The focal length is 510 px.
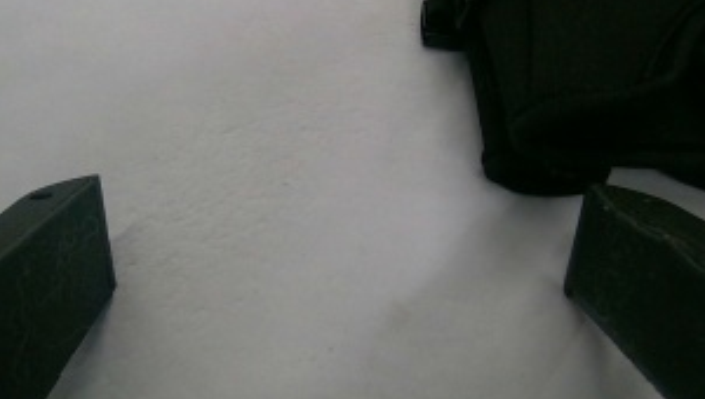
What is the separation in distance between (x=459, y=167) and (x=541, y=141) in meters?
0.023

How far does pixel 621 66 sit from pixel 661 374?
5.1 centimetres

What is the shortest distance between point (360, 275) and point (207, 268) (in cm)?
3.0

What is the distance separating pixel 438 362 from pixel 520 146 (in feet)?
0.136

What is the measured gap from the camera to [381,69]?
124 mm

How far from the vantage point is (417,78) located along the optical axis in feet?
0.405

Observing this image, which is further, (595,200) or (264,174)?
(264,174)

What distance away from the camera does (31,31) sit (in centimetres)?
11.8

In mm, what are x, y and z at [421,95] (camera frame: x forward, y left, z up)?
(122, -16, 24)

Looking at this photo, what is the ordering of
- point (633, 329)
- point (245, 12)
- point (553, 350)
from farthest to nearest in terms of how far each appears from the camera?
1. point (245, 12)
2. point (553, 350)
3. point (633, 329)

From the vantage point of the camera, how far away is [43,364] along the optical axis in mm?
66

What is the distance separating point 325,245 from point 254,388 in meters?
0.030

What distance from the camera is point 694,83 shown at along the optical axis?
0.329 feet

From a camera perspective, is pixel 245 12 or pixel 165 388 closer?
pixel 165 388

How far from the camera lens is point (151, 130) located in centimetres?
10.9

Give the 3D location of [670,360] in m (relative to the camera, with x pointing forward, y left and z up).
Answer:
(0.070, -0.042, -0.021)

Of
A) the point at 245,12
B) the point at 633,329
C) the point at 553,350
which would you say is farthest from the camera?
the point at 245,12

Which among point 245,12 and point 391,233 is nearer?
point 391,233

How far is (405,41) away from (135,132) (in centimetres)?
6.8

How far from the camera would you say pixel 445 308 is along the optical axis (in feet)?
0.324

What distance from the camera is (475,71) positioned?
12.3 centimetres

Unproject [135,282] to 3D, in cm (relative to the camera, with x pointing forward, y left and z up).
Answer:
(9.4, 4.2, -1.6)

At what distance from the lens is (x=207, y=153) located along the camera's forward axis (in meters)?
0.108
